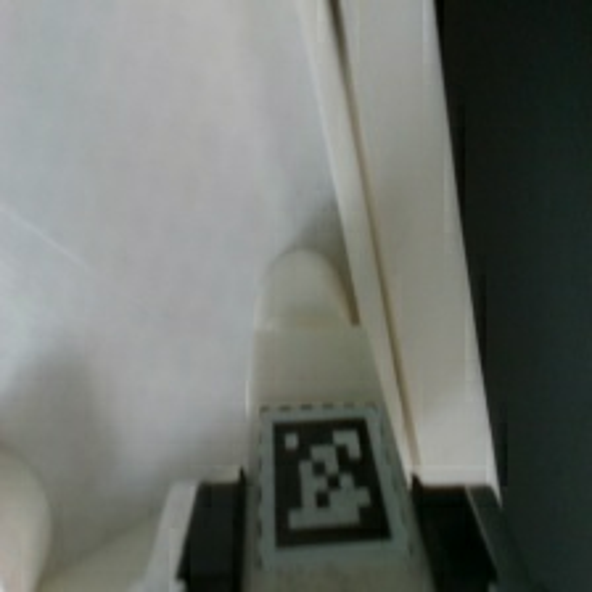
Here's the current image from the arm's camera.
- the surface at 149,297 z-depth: 13.8 cm
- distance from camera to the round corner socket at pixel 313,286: 12.4 cm
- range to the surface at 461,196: 13.7 cm
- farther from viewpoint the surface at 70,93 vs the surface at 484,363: the surface at 484,363
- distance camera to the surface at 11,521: 13.7 cm
